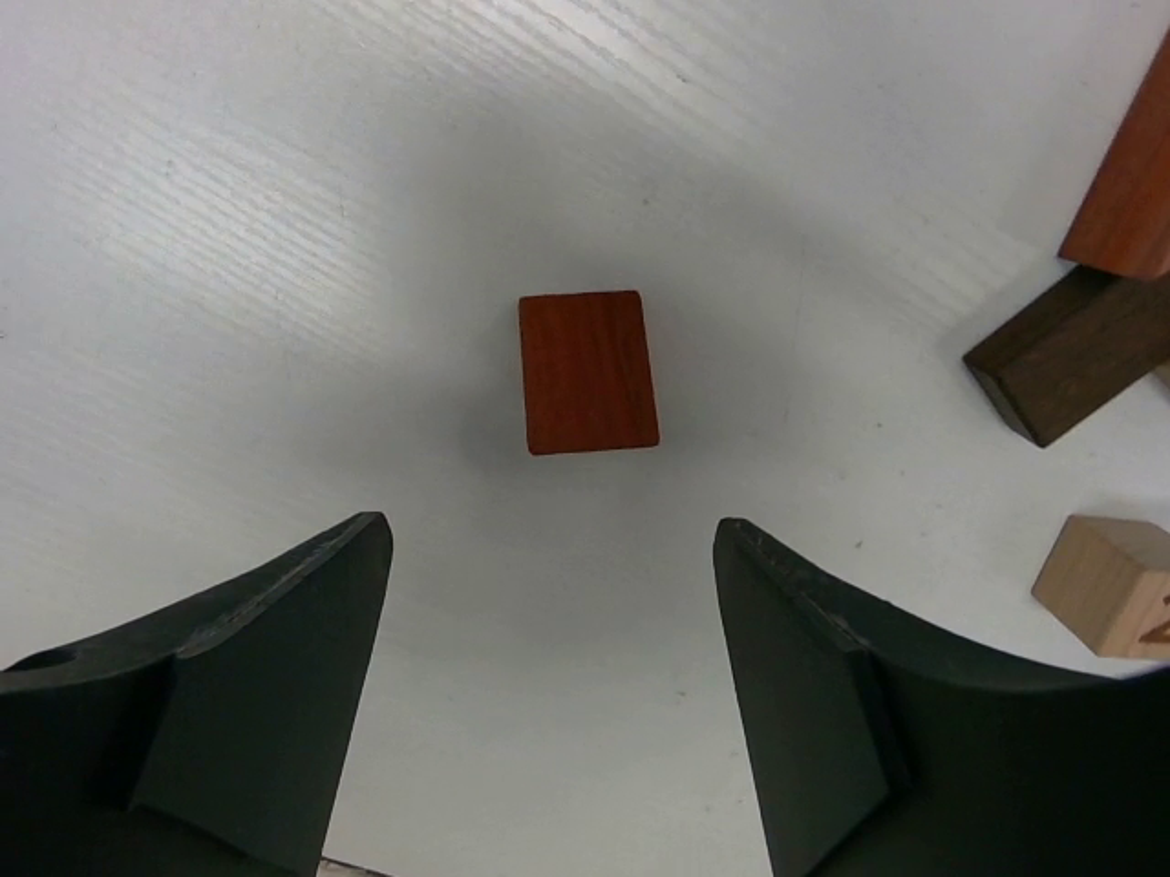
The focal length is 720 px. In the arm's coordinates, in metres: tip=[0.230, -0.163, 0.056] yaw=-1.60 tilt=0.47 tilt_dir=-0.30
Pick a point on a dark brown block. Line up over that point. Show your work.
Dark brown block: at (582, 342)
Where the gripper would land: (536, 447)
Error right in the image ≈ 0.010 m
Error up in the image ≈ 0.031 m
Image right, in the arm's axes = (cos(yaw), sin(yaw)) = (cos(-1.60), sin(-1.60)) = (-0.029, -1.000)
Image up, in the arm's axes = (-sin(yaw), cos(yaw)) = (1.000, -0.029)
Move = error right × image right + error up × image up = 0.010 × (-0.029, -1.000) + 0.031 × (1.000, -0.029) = (0.031, -0.011) m
New position = tip + move = (0.230, -0.163) + (0.031, -0.011) = (0.261, -0.174) m
Length of the move = √(0.031² + (-0.011)²) = 0.033 m
Lined up before the move (within 0.02 m)? 0.033 ≥ 0.02, so no
